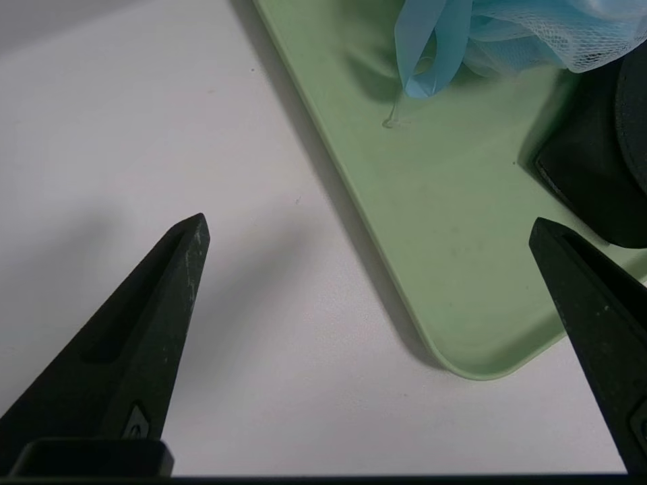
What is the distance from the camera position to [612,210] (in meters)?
0.21

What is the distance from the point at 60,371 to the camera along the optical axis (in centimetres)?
7.2

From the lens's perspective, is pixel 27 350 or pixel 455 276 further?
pixel 455 276

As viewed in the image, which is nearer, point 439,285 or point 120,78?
point 120,78

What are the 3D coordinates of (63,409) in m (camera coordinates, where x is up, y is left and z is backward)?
(-0.025, 0.040, -0.066)

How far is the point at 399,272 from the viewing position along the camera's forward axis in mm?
205

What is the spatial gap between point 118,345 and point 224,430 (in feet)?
0.42

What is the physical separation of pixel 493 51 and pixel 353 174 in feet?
0.26

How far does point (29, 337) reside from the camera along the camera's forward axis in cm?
17.4

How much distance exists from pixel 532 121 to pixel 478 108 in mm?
31

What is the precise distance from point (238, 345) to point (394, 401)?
7.9 cm

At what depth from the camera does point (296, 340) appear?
7.73 inches

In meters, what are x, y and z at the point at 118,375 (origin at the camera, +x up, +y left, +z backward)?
(-0.022, 0.034, -0.072)

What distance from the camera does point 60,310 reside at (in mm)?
177

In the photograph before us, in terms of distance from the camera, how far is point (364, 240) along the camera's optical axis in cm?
20.5

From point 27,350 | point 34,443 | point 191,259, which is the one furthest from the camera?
point 27,350

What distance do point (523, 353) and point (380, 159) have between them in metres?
0.12

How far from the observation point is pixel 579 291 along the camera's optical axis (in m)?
0.10

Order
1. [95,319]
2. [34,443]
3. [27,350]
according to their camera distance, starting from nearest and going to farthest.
1. [34,443]
2. [95,319]
3. [27,350]

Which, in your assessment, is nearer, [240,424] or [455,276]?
[240,424]

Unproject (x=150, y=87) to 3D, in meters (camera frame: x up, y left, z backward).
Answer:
(0.066, 0.074, -0.187)

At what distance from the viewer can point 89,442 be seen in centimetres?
6.1

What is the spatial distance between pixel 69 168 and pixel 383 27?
15.4 centimetres
